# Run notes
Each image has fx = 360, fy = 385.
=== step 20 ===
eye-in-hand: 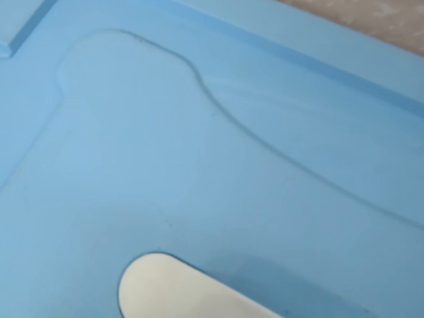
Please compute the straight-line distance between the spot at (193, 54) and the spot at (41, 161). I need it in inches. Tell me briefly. About 2.8 inches apart.
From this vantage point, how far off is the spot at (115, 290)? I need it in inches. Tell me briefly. Somewhere near 4.1 inches.
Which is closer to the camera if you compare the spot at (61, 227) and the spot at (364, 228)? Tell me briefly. Should be the spot at (61, 227).
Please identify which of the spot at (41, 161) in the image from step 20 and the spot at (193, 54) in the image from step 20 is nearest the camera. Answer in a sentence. That's the spot at (41, 161) in the image from step 20.
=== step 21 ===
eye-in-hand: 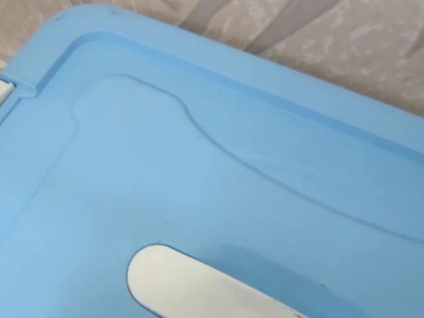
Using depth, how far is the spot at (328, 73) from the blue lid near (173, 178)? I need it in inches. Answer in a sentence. I get 8.7 inches.
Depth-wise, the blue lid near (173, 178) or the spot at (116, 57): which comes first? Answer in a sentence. That would be the blue lid near (173, 178).
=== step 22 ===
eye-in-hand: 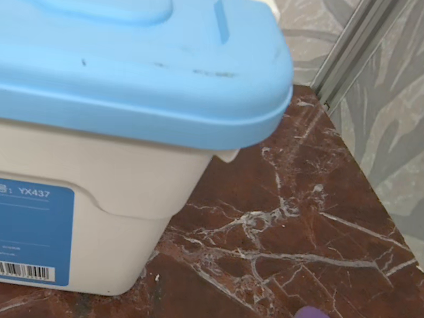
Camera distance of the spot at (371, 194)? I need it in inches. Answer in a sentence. It's 16.9 inches away.
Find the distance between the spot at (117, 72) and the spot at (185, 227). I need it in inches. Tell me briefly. About 8.6 inches apart.
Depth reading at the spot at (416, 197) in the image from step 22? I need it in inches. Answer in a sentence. It's 18.4 inches away.
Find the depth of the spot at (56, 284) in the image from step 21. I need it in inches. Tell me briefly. Roughly 5.0 inches from the viewpoint.
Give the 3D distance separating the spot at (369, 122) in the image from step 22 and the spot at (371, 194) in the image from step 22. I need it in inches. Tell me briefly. Close to 5.4 inches.
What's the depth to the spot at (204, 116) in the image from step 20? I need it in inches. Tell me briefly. 5.4 inches or so.
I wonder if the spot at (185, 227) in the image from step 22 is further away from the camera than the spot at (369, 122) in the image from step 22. Nope.
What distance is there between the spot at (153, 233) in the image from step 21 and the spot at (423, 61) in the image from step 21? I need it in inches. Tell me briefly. Roughly 10.1 inches in a straight line.
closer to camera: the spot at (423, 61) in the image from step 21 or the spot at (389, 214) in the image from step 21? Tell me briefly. Closer: the spot at (389, 214) in the image from step 21
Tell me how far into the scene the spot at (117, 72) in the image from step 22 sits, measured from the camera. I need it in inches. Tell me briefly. Approximately 4.2 inches.
